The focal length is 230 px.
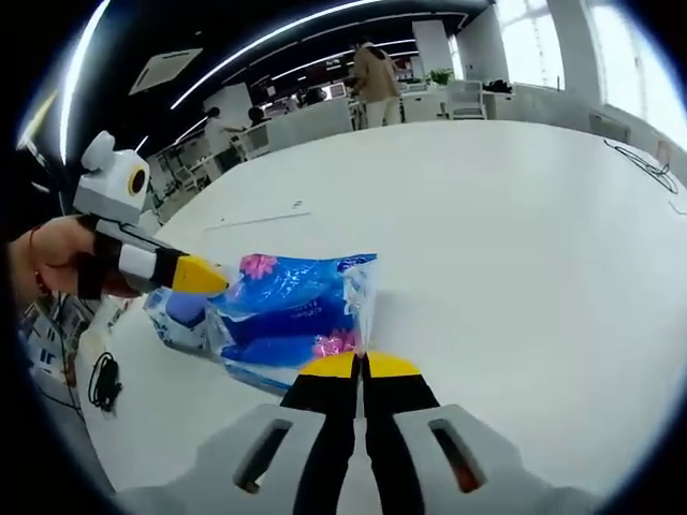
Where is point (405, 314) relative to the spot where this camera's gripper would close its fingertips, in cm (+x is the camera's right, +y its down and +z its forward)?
(2.7, -0.5, 4.0)

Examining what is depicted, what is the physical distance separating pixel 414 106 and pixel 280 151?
2247mm

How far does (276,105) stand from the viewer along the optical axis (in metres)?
2.700

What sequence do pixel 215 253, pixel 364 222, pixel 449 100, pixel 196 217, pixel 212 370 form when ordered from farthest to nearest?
1. pixel 449 100
2. pixel 196 217
3. pixel 215 253
4. pixel 364 222
5. pixel 212 370

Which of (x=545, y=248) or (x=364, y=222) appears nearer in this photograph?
(x=545, y=248)

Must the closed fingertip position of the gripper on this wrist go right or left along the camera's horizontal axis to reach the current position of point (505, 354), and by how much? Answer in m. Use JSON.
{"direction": "right", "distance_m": 0.090}

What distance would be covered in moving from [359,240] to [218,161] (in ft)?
13.319

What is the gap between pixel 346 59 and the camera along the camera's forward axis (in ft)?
7.572

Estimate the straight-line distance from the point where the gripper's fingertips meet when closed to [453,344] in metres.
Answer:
0.058

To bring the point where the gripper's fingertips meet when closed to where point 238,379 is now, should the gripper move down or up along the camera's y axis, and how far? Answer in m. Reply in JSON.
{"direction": "down", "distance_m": 0.054}

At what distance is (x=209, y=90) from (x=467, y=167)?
20.011 feet

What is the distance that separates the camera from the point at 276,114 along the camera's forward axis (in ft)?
8.775

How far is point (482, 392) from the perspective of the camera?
0.345 ft

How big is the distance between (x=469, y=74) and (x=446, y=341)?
19.455 ft

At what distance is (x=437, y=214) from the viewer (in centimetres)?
25.6

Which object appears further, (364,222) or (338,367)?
(364,222)

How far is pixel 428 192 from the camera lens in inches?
11.76

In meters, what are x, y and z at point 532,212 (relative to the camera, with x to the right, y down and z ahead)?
(0.217, -0.046, 0.213)

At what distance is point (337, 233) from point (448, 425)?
0.803 feet

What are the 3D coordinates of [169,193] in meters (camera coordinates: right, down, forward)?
(-4.351, -1.320, 3.799)

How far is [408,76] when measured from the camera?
4.034 m

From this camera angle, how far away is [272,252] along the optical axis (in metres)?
0.281

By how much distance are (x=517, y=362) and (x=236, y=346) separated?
21.2 centimetres

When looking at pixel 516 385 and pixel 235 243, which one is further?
pixel 235 243

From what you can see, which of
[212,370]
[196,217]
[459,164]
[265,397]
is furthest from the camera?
[196,217]

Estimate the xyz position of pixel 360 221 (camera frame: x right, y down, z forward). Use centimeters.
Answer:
(0.5, -3.6, 28.4)

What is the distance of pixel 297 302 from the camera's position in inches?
5.98
